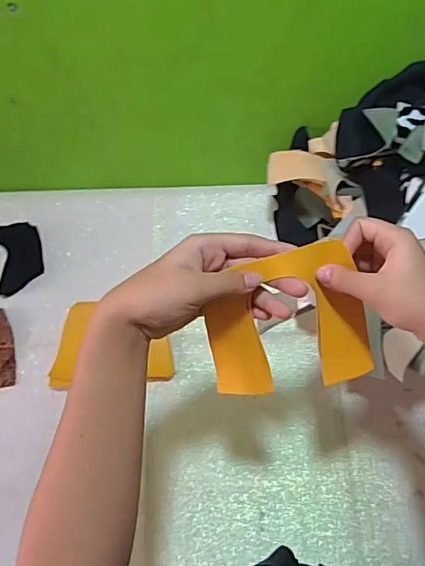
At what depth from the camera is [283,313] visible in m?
0.378

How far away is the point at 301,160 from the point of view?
692 mm

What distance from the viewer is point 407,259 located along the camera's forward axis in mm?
349

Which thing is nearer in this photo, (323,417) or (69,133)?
(323,417)

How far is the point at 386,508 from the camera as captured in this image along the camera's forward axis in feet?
1.858

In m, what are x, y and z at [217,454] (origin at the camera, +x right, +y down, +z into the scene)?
(0.009, 0.220, 0.626)

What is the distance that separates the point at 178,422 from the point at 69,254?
32.7 centimetres

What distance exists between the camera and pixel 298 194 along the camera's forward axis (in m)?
0.779

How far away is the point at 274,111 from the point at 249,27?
0.429 feet

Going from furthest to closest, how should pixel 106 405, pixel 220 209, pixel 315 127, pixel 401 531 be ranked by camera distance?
pixel 220 209, pixel 315 127, pixel 401 531, pixel 106 405

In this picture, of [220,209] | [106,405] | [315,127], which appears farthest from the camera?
[220,209]

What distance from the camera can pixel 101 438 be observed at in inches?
14.04

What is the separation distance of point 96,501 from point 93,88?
0.565 m

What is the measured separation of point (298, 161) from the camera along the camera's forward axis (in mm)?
693

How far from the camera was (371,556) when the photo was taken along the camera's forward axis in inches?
21.40

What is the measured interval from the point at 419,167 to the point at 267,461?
409mm

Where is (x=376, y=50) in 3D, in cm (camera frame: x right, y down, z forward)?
(21.4, -29.9, 63.9)

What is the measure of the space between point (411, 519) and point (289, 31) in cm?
61.6

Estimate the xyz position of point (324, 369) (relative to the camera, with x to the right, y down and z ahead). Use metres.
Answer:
(0.094, 0.072, 0.399)

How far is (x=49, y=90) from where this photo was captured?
728 mm

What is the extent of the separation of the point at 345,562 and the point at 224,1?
2.189 ft

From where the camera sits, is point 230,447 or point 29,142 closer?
point 230,447

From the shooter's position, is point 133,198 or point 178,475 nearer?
point 178,475
